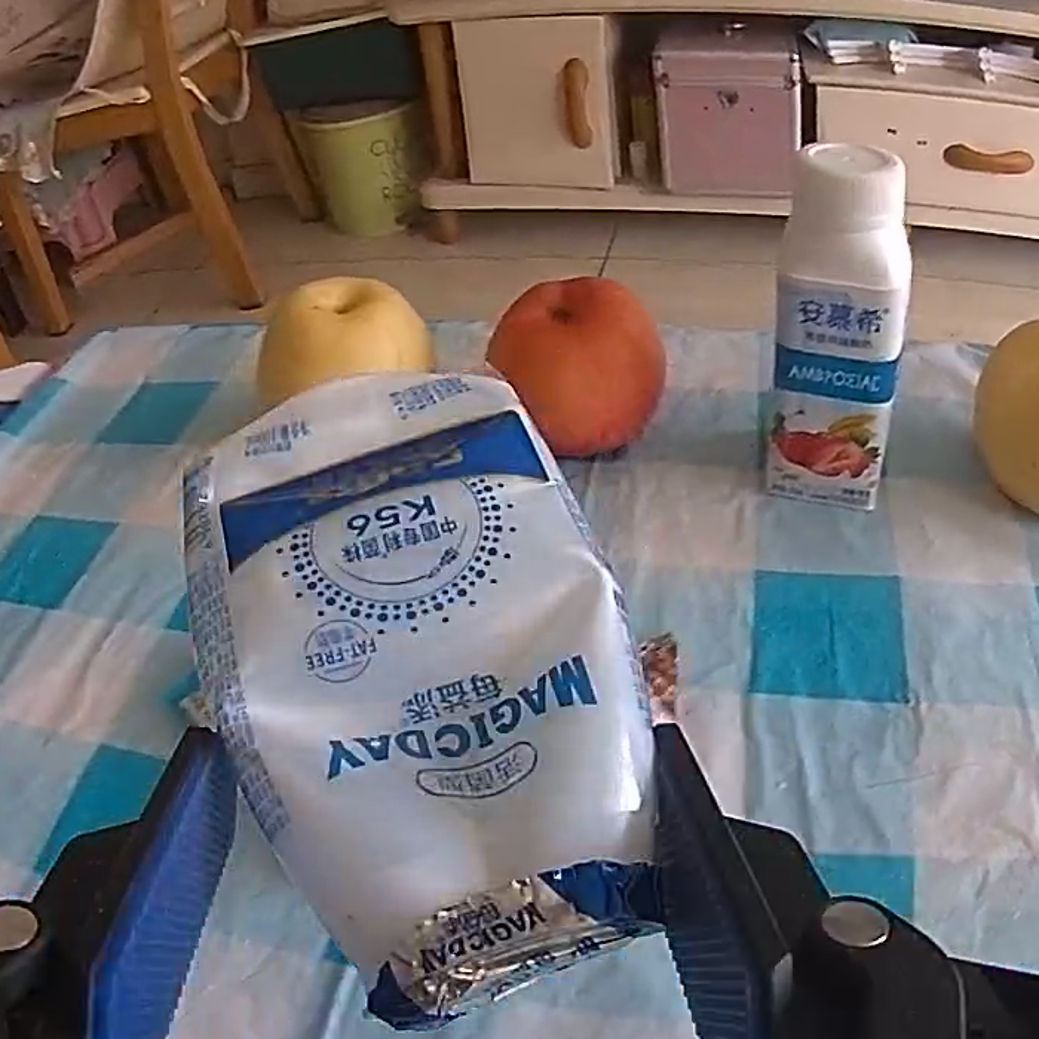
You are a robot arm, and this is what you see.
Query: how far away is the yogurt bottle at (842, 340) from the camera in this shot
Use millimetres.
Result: 292
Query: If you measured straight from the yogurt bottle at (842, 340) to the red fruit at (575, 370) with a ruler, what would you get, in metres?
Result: 0.105
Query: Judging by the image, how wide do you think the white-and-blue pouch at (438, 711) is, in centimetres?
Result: 5.4
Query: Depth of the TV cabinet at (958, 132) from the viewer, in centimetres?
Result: 110.1
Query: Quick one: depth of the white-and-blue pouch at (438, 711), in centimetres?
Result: 10.8
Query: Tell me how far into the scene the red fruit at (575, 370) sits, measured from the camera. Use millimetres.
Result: 351
